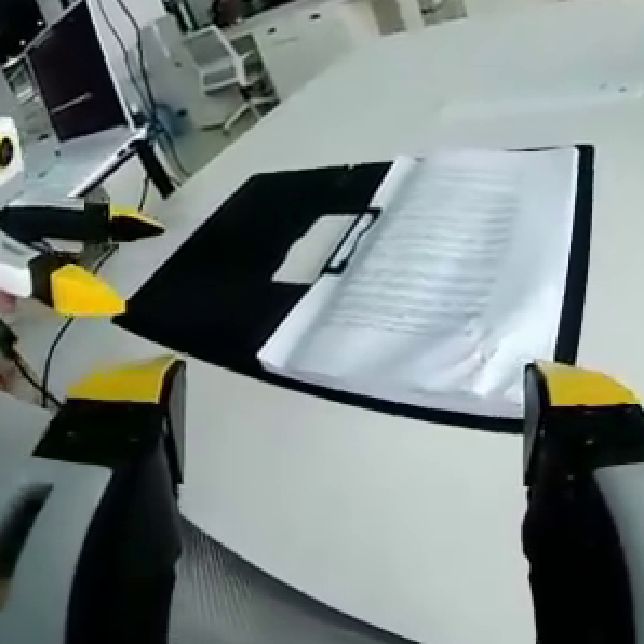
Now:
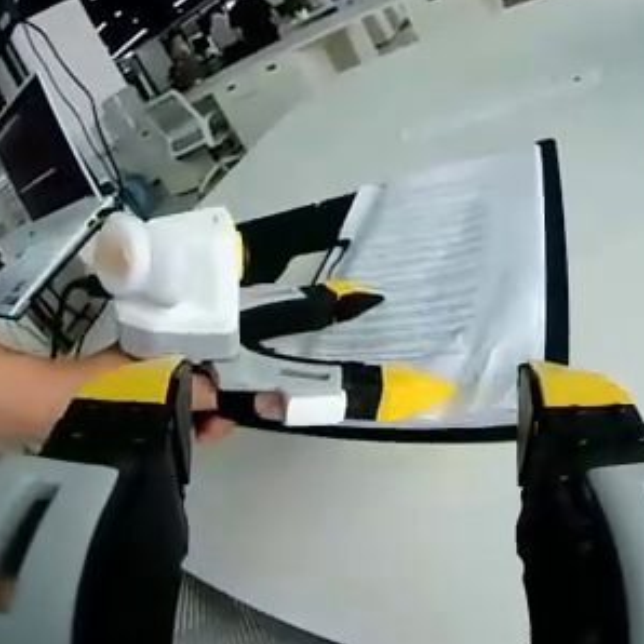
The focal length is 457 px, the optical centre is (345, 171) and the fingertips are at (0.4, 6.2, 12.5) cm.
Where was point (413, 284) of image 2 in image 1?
[436, 262]
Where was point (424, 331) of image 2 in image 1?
[440, 310]
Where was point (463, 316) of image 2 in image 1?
[479, 302]
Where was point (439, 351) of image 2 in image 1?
[452, 330]
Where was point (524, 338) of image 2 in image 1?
[536, 331]
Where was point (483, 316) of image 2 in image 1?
[498, 305]
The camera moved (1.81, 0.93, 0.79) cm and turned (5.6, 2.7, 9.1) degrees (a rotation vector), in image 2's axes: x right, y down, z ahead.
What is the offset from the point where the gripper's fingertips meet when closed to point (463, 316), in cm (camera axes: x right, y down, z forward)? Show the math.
In image 1: (479, 302)
Lens distortion: too large to triangulate
Estimated depth ≈ 28.6 cm
Right of the camera ≈ 7.9 cm
Down from the camera ≈ 9.6 cm
Offset = (right, down, depth) - fingertips = (7.9, 9.6, 28.6) - (0.4, 6.2, 12.5) = (7.5, 3.4, 16.1) cm
Between the fingers? no
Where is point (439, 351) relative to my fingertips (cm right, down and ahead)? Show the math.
In image 1: (452, 330)
Lens distortion: too large to triangulate
Estimated depth ≈ 26.9 cm
Right of the camera ≈ 6.0 cm
Down from the camera ≈ 11.3 cm
Offset = (right, down, depth) - fingertips = (6.0, 11.3, 26.9) - (0.4, 6.2, 12.5) = (5.6, 5.1, 14.4) cm
Between the fingers? no
